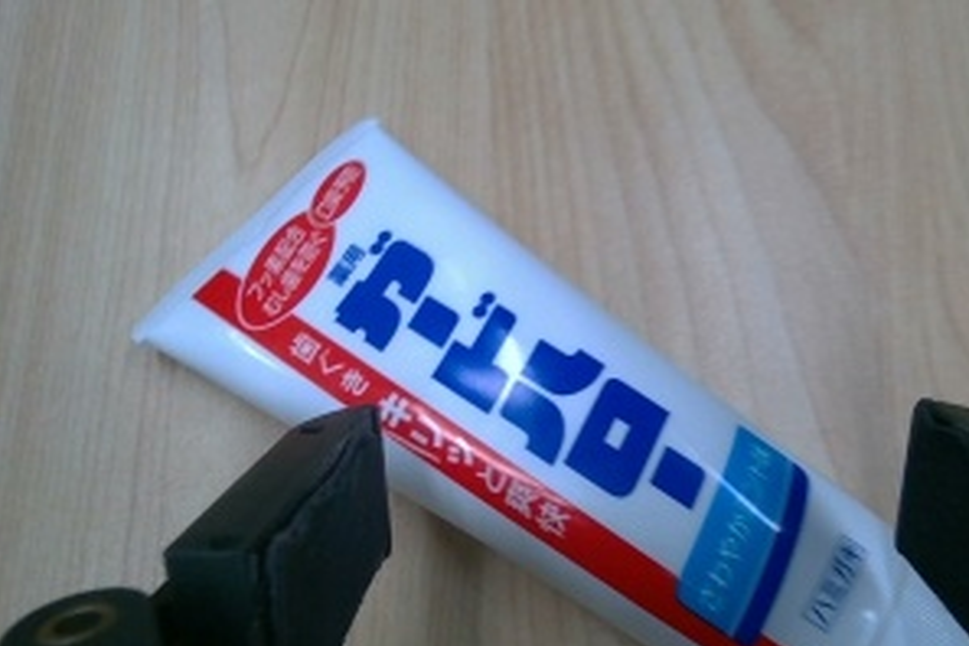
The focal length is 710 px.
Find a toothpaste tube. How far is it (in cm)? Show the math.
Location: (370, 301)
Endpoints: (547, 578), (674, 369)
Size in the image = √((674 − 547)² + (578 − 369)²) = 245 px
True size ≈ 4.1 cm
Distance from the camera = focal length × true size / size in the image = 710 × 4.1 / 245 = 11.9 cm
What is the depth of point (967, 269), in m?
0.172
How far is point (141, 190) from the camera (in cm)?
13.7
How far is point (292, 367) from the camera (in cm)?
11.8
